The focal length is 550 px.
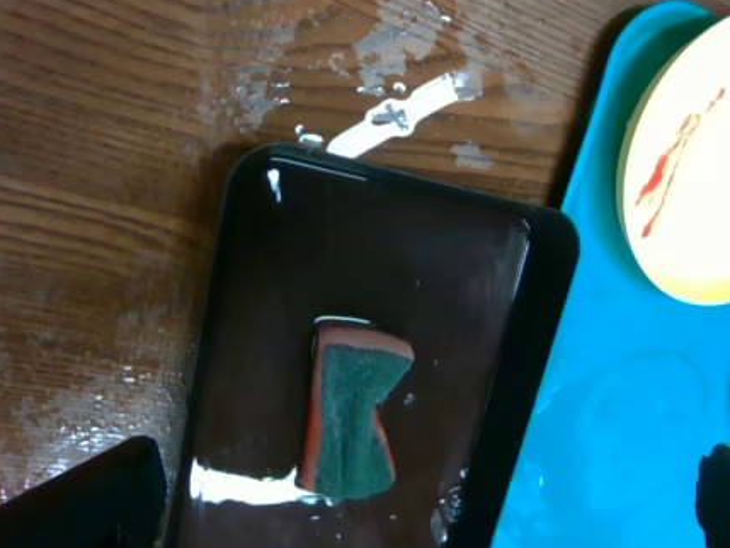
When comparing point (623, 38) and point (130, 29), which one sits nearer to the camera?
point (130, 29)

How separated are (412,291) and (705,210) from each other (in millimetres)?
214

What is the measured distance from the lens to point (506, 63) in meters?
0.302

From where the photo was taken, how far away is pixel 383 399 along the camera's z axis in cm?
31.2

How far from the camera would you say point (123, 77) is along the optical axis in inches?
10.39

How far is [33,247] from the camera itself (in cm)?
27.4

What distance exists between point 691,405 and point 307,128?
1.135ft

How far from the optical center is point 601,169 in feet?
1.075

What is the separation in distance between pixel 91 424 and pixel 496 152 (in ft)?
0.855

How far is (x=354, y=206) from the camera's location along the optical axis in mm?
300

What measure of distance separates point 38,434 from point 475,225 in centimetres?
25.2

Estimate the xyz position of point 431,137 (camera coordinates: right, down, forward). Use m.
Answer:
(0.037, -0.075, 0.303)

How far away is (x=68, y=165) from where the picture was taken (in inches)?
10.57

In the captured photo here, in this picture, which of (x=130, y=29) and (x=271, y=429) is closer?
(x=130, y=29)

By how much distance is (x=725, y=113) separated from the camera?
0.333 metres

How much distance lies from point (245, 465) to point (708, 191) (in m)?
0.342

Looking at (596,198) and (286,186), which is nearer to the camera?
(286,186)

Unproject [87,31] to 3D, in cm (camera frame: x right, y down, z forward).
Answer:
(-12.0, -10.6, 25.7)

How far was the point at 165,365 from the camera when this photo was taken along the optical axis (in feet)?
0.988

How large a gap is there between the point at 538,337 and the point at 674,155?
151 millimetres

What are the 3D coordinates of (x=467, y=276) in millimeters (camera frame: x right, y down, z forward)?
(61, 2, 325)
